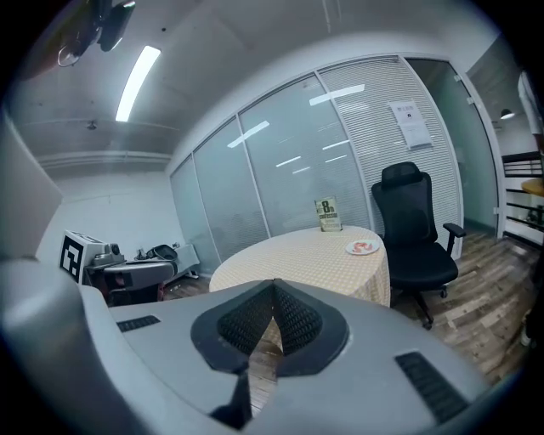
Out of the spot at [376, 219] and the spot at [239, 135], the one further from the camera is the spot at [239, 135].
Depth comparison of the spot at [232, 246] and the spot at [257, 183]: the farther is the spot at [232, 246].
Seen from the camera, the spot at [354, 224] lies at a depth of 1.10 m.
